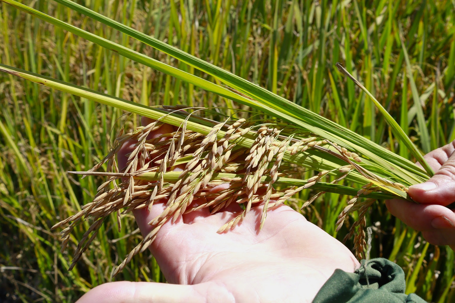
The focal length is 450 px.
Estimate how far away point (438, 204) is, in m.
0.29
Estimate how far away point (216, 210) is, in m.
0.29
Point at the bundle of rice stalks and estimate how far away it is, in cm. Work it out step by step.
Location: (210, 172)
Endpoints: (55, 226), (402, 185)
Apparent span = sqrt((402 - 55)**2 + (226 - 185)**2) = 349 px
Real span ~ 21.0 cm
Distance from the camera = focal length * real span / apparent span = 450 * 21.0 / 349 = 27.1 cm
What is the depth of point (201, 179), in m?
0.26
